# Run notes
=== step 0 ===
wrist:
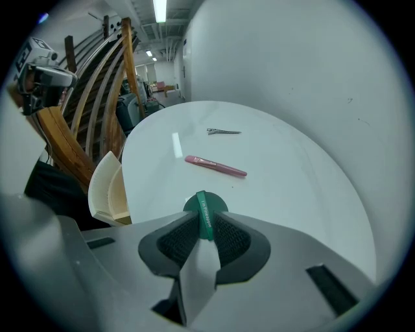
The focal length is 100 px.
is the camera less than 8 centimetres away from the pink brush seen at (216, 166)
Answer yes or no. no
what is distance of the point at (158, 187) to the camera 14 centimetres
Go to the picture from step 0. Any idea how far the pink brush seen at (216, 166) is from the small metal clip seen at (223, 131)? 12 centimetres
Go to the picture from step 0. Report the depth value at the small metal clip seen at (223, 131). 24 centimetres
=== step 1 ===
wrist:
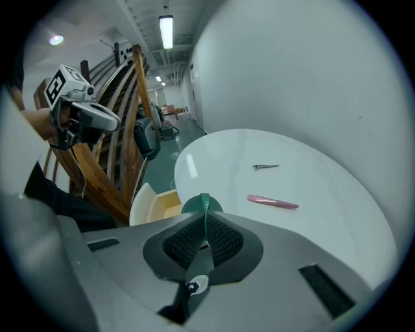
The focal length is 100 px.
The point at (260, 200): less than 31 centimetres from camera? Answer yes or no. yes
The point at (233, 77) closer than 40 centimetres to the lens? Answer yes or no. no
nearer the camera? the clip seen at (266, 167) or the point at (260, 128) the clip seen at (266, 167)
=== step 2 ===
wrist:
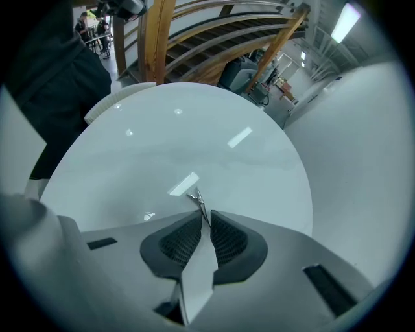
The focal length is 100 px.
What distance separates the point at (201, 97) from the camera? 19 centimetres
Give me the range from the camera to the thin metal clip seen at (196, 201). 12 centimetres
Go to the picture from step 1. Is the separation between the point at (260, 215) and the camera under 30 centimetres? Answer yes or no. yes
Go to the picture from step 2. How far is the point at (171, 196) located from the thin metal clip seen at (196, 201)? 3 centimetres
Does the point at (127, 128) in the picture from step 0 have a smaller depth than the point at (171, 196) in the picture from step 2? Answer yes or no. no
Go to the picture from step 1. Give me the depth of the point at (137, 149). 136 centimetres
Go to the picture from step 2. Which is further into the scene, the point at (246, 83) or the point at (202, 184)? the point at (246, 83)
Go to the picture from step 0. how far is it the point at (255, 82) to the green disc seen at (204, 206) 72 centimetres
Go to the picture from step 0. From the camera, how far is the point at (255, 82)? 46 centimetres
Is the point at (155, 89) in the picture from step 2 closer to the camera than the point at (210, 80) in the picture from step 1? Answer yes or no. yes
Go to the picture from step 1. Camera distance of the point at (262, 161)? 28 centimetres
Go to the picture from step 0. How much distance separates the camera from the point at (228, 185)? 15 centimetres
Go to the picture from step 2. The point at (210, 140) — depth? 16 centimetres
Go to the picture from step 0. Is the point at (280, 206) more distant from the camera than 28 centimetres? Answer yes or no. no
